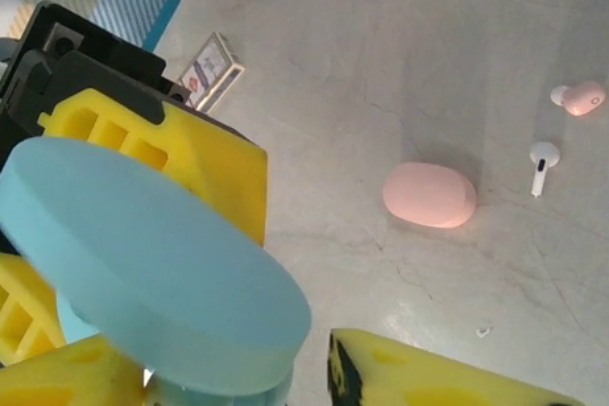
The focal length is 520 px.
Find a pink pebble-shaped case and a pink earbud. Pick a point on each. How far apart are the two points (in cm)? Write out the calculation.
Pink pebble-shaped case: pixel (426, 194), depth ≈ 34.1 cm
Pink earbud: pixel (587, 95), depth ≈ 29.5 cm
Difference in the image plane ≈ 9.6 cm
Depth difference = 34.1 - 29.5 = 4.6 cm
Straight-line distance = √(difference in the image plane² + depth difference²) = √(9.6² + 4.6²) = 10.6 cm
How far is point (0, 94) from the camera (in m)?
0.170
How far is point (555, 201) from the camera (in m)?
0.305
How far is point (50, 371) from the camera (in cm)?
7.4
